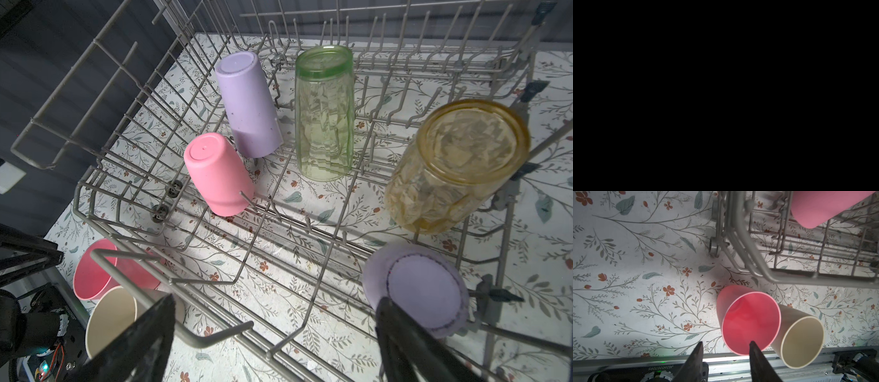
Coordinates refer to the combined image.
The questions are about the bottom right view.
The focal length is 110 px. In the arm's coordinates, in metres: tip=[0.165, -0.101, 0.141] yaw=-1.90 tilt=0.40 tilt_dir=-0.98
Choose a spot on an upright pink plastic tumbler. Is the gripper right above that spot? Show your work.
Upright pink plastic tumbler: at (751, 321)
Spot straight below the gripper: (720, 329)
Gap right in the picture ≈ 0.066 m
Gap up in the picture ≈ -0.023 m (measured in the arm's xy plane; from this camera angle, the point appears above the landing spot)
Picture right, in the arm's axes = (cos(yaw), sin(yaw)) = (cos(-1.90), sin(-1.90)) = (-0.323, -0.946)
Picture up, in the arm's axes = (-sin(yaw), cos(yaw)) = (0.946, -0.323)
Move = gap right * picture right + gap up * picture up = 0.066 * (-0.323, -0.946) + (-0.023) * (0.946, -0.323) = (-0.043, -0.055) m
Goal = tip + move = (0.165, -0.101) + (-0.043, -0.055) = (0.122, -0.156) m
Length of the move = sqrt((-0.043)^2 + (-0.055)^2) = 0.070 m
Lined up (within 0.02 m)? 0.070 >= 0.02, so no
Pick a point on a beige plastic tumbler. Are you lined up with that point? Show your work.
Beige plastic tumbler: at (803, 339)
Spot straight below the gripper: (720, 329)
Gap right in the picture ≈ 0.146 m
Gap up in the picture ≈ -0.047 m
Picture right, in the arm's axes = (cos(yaw), sin(yaw)) = (cos(-1.90), sin(-1.90)) = (-0.323, -0.946)
Picture up, in the arm's axes = (-sin(yaw), cos(yaw)) = (0.946, -0.323)
Move = gap right * picture right + gap up * picture up = 0.146 * (-0.323, -0.946) + (-0.047) * (0.946, -0.323) = (-0.092, -0.123) m
Goal = tip + move = (0.165, -0.101) + (-0.092, -0.123) = (0.073, -0.224) m
Length of the move = sqrt((-0.092)^2 + (-0.123)^2) = 0.154 m
Lined up (within 0.02 m)? 0.154 >= 0.02, so no
